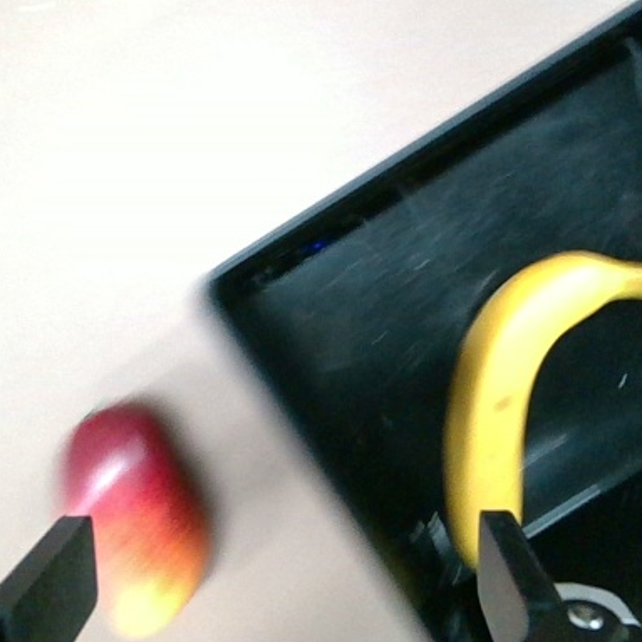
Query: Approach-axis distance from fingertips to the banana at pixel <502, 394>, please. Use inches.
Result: 6.7
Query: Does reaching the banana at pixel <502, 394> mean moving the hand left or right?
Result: right
